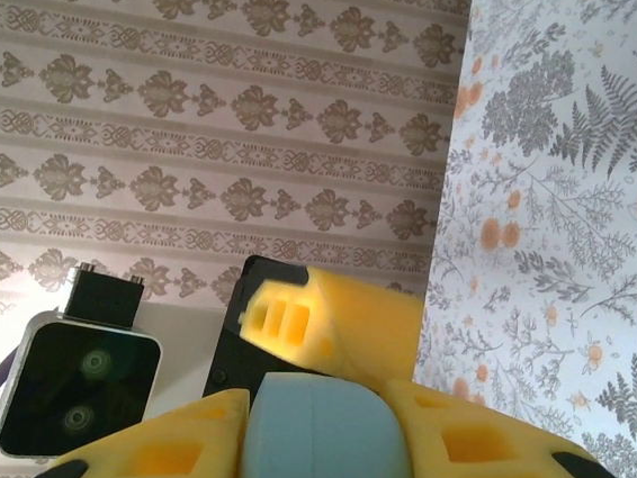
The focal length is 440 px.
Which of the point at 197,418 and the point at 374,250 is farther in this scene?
the point at 374,250

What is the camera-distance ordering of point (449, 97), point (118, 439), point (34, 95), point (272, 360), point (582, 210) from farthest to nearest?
point (449, 97), point (34, 95), point (582, 210), point (272, 360), point (118, 439)

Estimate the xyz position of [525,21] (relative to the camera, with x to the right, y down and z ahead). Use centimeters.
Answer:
(23.7, -24.9, 50.2)

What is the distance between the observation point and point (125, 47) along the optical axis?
632mm

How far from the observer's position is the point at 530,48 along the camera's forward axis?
1.598ft

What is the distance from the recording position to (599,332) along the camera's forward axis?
14.15 inches

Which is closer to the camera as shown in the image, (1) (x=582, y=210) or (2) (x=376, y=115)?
(1) (x=582, y=210)

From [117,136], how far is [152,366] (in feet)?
1.931

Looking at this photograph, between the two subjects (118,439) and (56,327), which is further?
(56,327)

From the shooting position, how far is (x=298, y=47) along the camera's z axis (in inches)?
26.53

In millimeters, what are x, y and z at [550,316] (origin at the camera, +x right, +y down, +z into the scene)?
(219, 73, 415)

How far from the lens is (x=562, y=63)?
0.436 m

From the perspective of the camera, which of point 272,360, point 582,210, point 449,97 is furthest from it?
point 449,97

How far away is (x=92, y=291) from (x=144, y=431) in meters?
0.096

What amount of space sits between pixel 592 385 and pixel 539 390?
0.213 ft

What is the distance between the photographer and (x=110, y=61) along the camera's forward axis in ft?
2.072

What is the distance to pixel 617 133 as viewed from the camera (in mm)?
362

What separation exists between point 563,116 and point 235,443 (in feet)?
1.513

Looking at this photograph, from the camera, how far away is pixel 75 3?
2.012 feet

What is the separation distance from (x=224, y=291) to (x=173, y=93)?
1.032 ft

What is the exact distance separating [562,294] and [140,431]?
1.372ft

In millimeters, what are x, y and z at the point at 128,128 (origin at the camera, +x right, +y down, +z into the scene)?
(-284, -165, 649)

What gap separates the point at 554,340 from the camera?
0.407 meters
